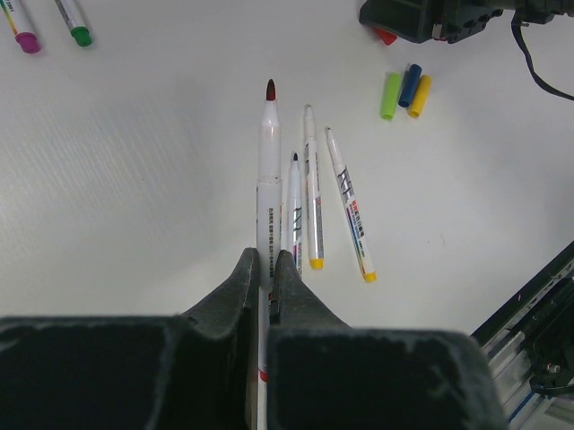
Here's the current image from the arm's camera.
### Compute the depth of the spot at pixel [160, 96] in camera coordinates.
24 cm

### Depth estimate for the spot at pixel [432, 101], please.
34 cm

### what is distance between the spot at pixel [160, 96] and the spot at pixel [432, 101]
26 cm

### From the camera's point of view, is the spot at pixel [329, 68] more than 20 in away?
No

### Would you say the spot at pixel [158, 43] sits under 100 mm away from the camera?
No

